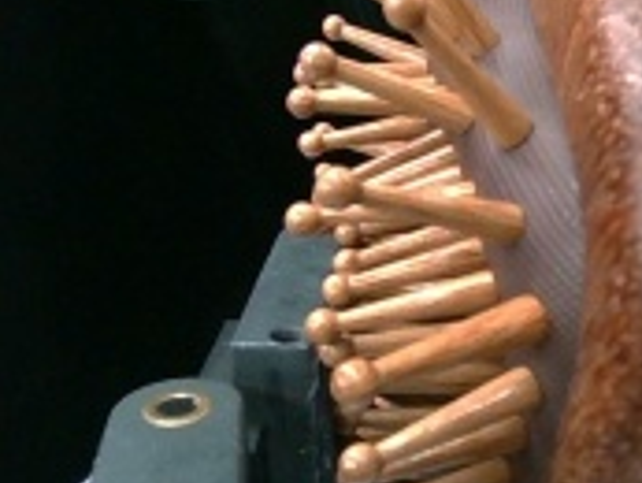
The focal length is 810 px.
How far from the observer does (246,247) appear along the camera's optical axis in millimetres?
1589

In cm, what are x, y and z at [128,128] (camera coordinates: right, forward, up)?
(-32.4, 142.9, 19.5)

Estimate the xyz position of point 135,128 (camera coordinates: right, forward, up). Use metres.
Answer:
(-0.314, 1.438, 0.196)

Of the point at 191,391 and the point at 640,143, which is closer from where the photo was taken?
the point at 640,143

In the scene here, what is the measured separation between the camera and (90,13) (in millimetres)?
1376

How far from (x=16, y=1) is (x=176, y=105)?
0.30m

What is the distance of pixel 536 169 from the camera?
83mm

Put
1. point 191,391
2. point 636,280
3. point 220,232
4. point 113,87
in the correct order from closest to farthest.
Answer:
point 636,280
point 191,391
point 113,87
point 220,232

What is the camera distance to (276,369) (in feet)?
0.28

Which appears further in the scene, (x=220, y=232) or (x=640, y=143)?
(x=220, y=232)

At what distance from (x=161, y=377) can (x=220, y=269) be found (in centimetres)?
22.1

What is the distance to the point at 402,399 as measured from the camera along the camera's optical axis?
0.09 meters

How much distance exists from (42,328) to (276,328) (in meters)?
1.36

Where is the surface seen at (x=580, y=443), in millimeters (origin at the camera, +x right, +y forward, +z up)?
(21, 65, -17)

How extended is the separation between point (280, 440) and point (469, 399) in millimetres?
20

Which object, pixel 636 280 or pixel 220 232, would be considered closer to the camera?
pixel 636 280

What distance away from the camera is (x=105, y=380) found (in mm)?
1440

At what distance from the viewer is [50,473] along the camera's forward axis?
1.39 meters

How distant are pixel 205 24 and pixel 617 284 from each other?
4.948 feet

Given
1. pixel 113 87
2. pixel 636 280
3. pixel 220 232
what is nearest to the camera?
pixel 636 280

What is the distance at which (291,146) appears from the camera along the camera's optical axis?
63.50 inches

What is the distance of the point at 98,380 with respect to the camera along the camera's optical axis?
4.707ft

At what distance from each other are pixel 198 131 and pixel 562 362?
146.6 centimetres
